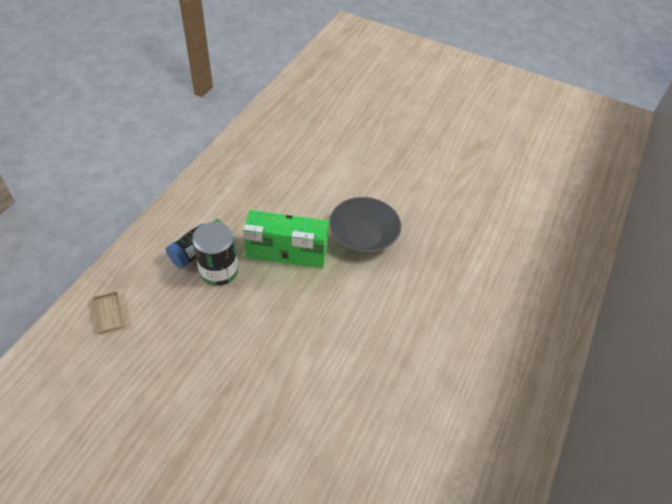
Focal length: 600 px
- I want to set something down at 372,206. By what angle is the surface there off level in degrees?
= 46
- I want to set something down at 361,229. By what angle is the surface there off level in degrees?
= 0
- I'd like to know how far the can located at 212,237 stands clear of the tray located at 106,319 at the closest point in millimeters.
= 152
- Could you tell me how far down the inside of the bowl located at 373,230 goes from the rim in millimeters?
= 32
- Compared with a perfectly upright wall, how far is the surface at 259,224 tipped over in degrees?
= 90
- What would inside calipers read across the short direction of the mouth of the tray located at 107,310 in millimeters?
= 45
